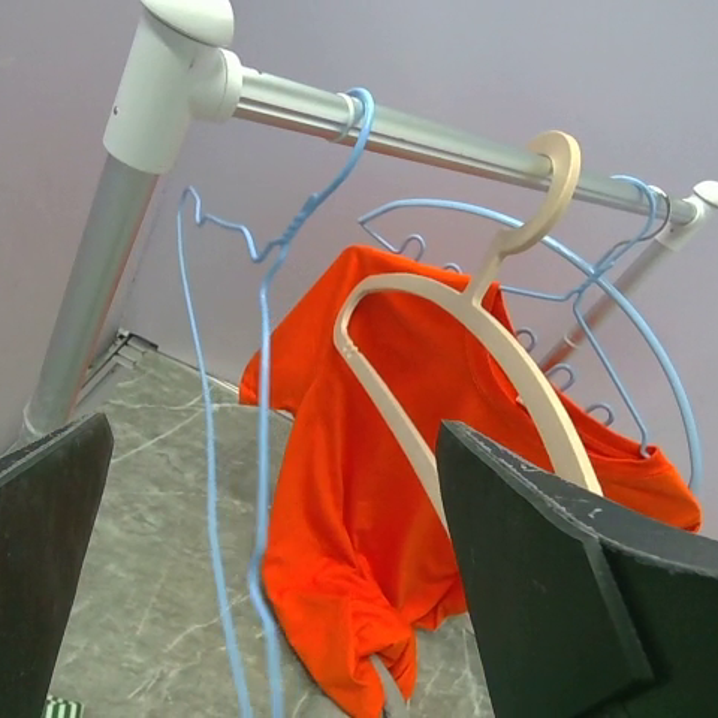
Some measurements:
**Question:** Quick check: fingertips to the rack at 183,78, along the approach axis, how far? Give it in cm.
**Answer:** 11.4 cm

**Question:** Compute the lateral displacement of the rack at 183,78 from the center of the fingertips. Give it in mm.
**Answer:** 33 mm to the left

